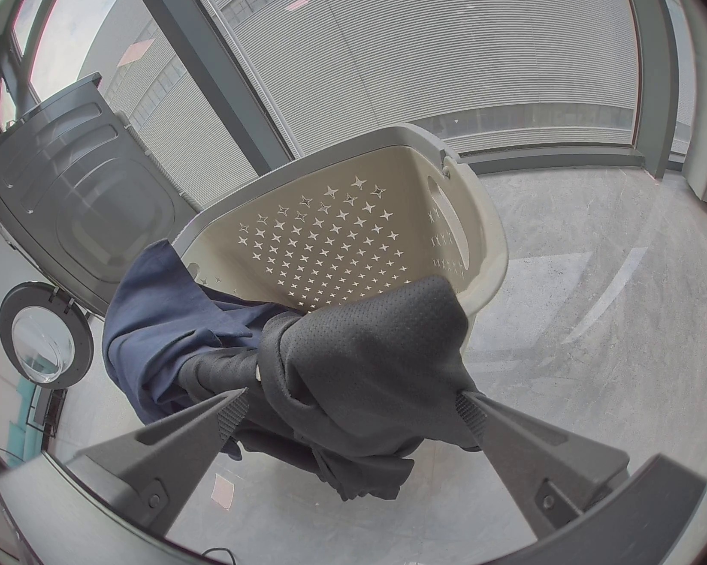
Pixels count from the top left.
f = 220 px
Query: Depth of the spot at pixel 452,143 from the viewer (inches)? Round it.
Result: 27 inches
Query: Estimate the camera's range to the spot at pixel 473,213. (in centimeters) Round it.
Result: 11 centimeters
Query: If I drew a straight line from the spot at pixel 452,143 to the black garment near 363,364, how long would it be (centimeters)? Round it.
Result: 88 centimeters
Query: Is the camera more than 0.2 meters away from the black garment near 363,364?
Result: nope
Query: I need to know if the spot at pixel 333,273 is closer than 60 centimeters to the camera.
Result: yep
